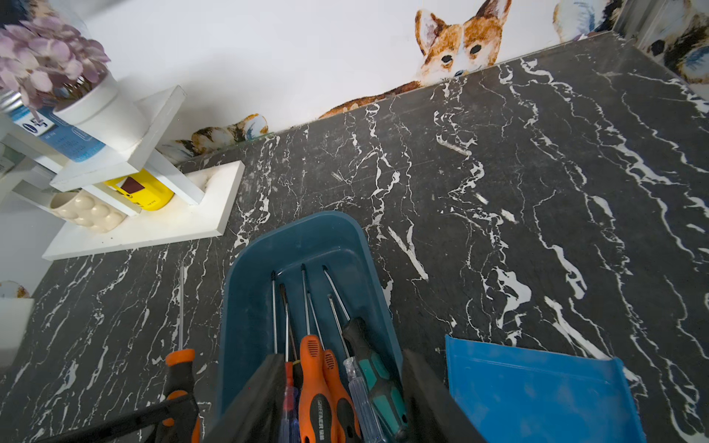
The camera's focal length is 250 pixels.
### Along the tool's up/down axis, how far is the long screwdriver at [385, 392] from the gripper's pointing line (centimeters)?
Measured in the wrist cam image, the long screwdriver at [385, 392]'s vertical distance from the end effector's aim line is 12.7cm down.

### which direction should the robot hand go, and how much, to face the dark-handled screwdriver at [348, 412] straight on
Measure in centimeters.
The sideways and vertical offset from the gripper's axis to the dark-handled screwdriver at [348, 412] is 0.3cm to the right and 15.1cm down.

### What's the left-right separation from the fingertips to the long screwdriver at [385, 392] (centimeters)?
The side-to-side move that centers the gripper on the long screwdriver at [385, 392] is 3.4cm to the right.

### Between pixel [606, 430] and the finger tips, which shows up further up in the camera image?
The finger tips are further up in the camera image.

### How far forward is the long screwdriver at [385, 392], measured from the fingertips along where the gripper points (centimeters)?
The gripper's remaining advance to be level with the long screwdriver at [385, 392] is 6.8cm.

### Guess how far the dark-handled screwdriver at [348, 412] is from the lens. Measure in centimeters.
Measured from the camera, the dark-handled screwdriver at [348, 412] is 22.1cm away.

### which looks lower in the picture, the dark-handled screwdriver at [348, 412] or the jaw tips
In the picture, the dark-handled screwdriver at [348, 412] appears lower than the jaw tips.

